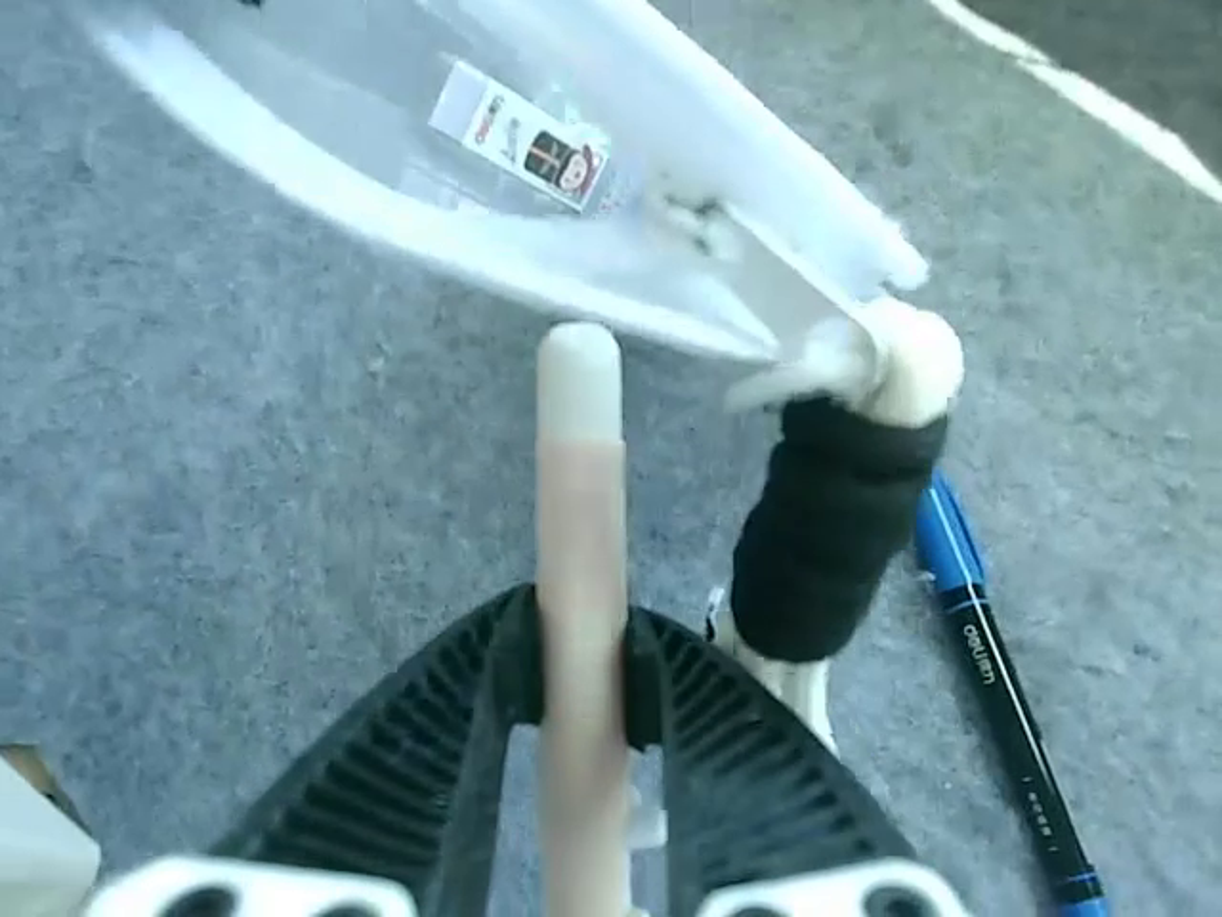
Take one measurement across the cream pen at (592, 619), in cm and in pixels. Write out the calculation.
Physical span ≈ 1.2 cm
Endpoints: (541, 620), (625, 619)
Apparent span = sqrt((625 - 541)^2 + (620 - 619)^2) = 84 px
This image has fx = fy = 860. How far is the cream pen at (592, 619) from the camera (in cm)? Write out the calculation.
Distance = focal length * physical span / apparent span = 860 * 1.2 / 84 = 12.3 cm
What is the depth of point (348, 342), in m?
0.271
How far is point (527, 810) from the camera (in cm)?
20.5
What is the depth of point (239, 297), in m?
0.280
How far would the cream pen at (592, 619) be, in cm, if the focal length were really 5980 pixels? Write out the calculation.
Distance = focal length * physical span / apparent span = 5980 * 1.2 / 84 = 85.4 cm
